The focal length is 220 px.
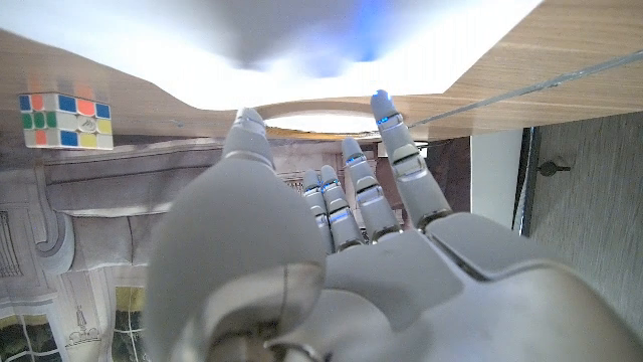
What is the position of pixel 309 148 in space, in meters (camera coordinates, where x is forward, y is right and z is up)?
(0.749, -0.027, 0.121)

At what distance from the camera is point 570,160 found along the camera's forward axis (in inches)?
51.51

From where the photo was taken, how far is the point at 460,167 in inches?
31.38

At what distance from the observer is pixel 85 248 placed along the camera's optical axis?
0.716m

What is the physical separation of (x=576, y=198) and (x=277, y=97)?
184.2cm

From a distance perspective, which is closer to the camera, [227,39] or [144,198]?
[227,39]

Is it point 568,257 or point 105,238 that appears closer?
point 105,238

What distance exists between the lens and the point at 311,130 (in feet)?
1.551

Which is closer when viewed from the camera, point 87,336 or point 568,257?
point 87,336

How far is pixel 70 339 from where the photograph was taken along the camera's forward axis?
743mm

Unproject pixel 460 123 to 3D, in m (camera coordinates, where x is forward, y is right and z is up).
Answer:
(0.395, 0.252, 0.105)

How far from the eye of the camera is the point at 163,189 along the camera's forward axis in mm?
707

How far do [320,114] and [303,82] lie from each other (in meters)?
0.096

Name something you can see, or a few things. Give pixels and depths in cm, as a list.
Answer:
- colourful cube block (65, 119): 25.8 cm
- bright paper (332, 40): 13.1 cm

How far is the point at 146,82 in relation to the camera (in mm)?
216

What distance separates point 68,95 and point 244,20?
11.43 inches

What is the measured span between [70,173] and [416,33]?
0.981 metres

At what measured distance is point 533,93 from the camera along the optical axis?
21.8 cm
